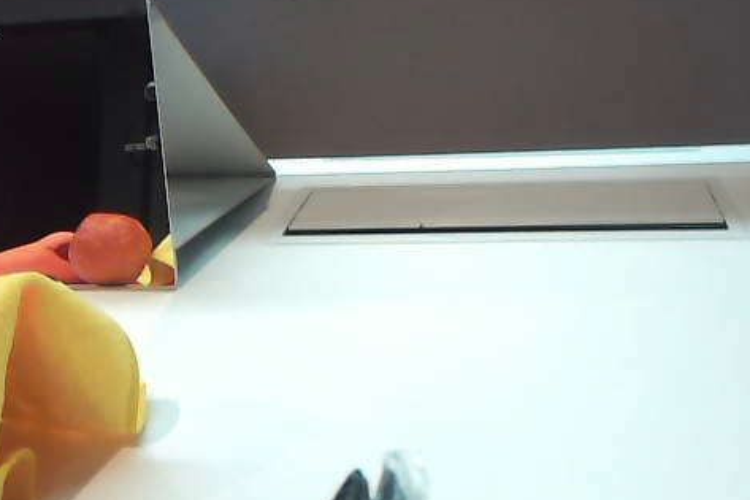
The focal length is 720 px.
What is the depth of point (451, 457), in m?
0.38
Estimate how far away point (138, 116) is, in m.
0.54
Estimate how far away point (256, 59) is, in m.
0.69
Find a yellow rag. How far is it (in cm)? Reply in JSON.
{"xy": [30, 362], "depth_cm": 37.2}
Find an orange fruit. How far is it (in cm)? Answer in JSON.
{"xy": [111, 245], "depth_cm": 55.7}
